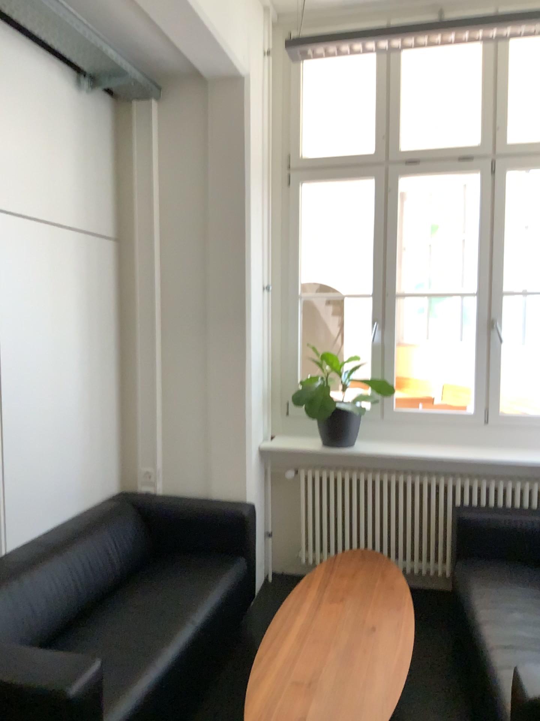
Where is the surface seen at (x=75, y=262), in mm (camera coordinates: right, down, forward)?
(-1017, -477, 3172)

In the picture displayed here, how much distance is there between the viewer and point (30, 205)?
109 inches

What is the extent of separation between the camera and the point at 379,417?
3.77 meters

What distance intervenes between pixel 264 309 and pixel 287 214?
643 mm

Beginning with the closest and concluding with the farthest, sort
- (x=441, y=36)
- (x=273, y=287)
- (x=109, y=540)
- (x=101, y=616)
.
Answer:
(x=441, y=36) < (x=101, y=616) < (x=109, y=540) < (x=273, y=287)

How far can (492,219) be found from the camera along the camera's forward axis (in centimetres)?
359

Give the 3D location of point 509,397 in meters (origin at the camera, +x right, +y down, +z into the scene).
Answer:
(1.46, 0.27, 3.66)

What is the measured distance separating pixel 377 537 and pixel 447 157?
2346mm

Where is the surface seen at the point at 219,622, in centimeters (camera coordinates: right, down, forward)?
(-24, 129, 288)

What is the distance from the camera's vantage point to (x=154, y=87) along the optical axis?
11.0ft

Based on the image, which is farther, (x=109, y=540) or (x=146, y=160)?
(x=146, y=160)

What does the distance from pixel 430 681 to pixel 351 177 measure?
281cm

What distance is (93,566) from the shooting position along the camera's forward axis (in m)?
2.68

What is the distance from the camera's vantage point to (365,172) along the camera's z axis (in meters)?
3.76

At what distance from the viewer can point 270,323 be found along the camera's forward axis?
13.0 feet

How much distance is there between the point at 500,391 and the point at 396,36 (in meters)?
2.16

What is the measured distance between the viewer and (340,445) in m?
3.67

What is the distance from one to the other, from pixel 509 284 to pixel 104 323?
2.41 meters

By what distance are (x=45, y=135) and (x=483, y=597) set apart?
2911mm

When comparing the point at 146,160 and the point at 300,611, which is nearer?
the point at 300,611

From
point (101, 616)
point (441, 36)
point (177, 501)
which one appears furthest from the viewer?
point (177, 501)

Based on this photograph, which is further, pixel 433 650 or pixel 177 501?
pixel 177 501

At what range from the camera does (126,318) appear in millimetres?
3551
